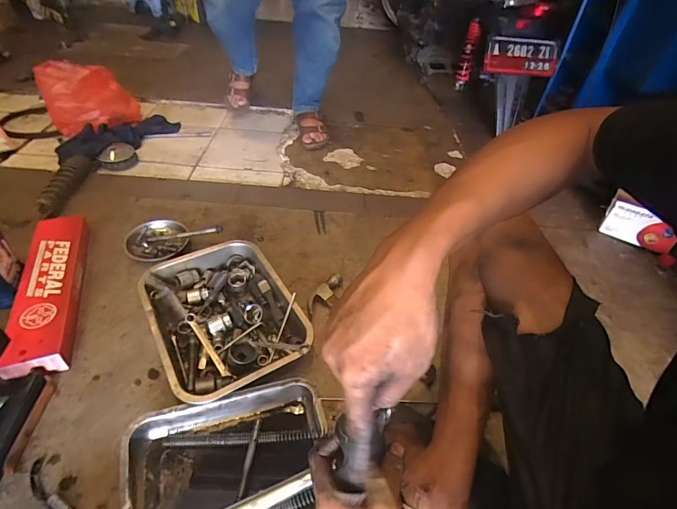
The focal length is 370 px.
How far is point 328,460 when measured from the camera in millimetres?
336

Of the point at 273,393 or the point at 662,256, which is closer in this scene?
the point at 273,393

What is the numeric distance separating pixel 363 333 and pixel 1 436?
2.361ft

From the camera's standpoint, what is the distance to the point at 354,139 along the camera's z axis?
65.10 inches

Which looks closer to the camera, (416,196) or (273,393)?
(273,393)

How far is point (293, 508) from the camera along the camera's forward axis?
537 millimetres

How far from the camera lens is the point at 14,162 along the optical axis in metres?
1.330

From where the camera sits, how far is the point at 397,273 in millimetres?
244

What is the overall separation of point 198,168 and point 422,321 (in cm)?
130.8

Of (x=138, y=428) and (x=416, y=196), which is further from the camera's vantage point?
(x=416, y=196)

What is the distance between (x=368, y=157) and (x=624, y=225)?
2.930 feet

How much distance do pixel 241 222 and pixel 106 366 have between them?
51.0 centimetres

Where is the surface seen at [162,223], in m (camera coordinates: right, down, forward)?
(-0.474, -0.083, 1.008)

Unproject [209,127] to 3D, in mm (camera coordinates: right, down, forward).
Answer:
(-571, -560, 1654)

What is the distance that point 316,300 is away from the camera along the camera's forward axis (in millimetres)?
862

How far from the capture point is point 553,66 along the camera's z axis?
1505 mm

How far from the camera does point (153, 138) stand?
1.533 metres

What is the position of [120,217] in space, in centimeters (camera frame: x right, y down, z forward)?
(-65.6, -11.3, 113.1)

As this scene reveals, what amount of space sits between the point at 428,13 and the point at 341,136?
1.479 metres

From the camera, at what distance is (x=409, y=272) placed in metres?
0.242

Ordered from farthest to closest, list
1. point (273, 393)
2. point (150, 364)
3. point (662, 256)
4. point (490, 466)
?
point (662, 256) > point (150, 364) > point (273, 393) > point (490, 466)

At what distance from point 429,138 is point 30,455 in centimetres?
157.8

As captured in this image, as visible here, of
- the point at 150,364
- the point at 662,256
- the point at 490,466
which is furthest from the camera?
the point at 662,256
